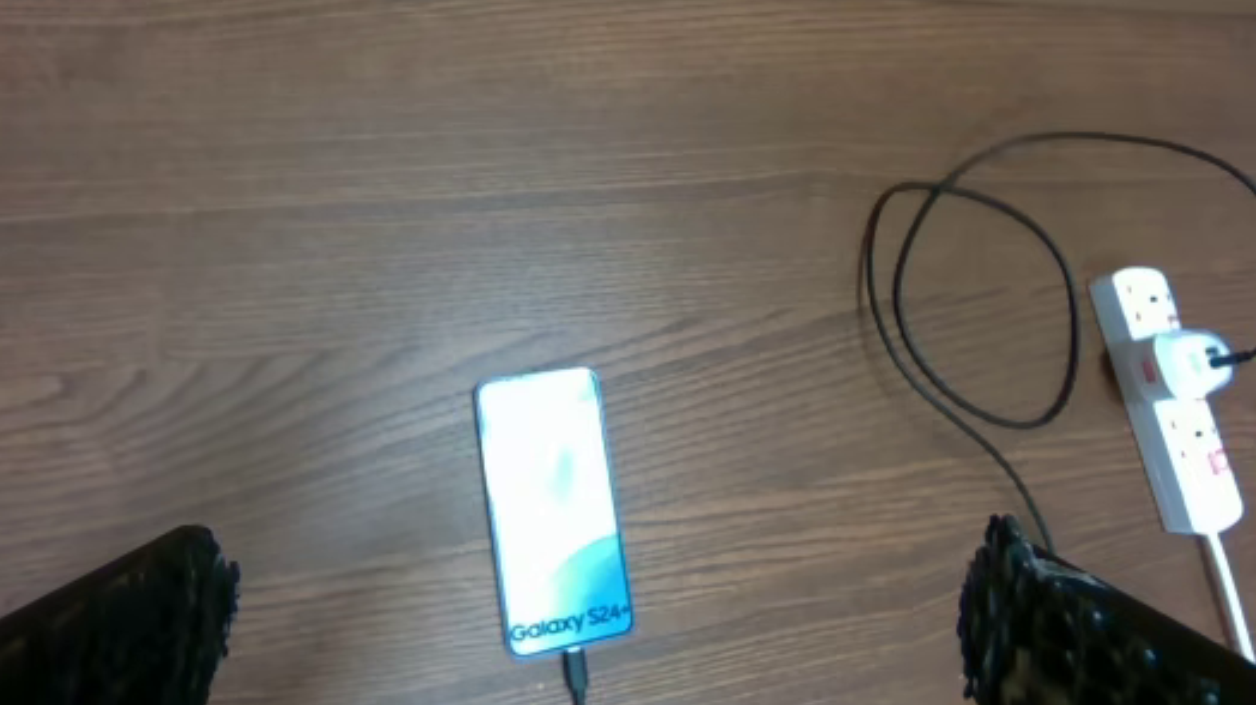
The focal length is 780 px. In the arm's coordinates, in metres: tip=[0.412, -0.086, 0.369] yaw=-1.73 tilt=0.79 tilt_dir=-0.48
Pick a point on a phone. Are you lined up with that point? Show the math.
Phone: pixel (562, 567)
Going straight down, the gripper lands at: (398, 533)
Offset right in the picture ≈ 0.094 m
Offset up in the picture ≈ -0.017 m
Picture right, in the arm's axes = (cos(yaw), sin(yaw)) = (cos(-1.73), sin(-1.73)) = (-0.159, -0.987)
Picture up, in the arm's axes = (-sin(yaw), cos(yaw)) = (0.987, -0.159)
Move = offset right × picture right + offset up × picture up = 0.094 × (-0.159, -0.987) + (-0.017) × (0.987, -0.159) = (-0.032, -0.090) m
Goal = tip + move = (0.412, -0.086) + (-0.032, -0.090) = (0.380, -0.176) m
Length of the move = √((-0.032)² + (-0.090)²) = 0.096 m
Lined up (within 0.02 m)? 0.096 ≥ 0.02, so no
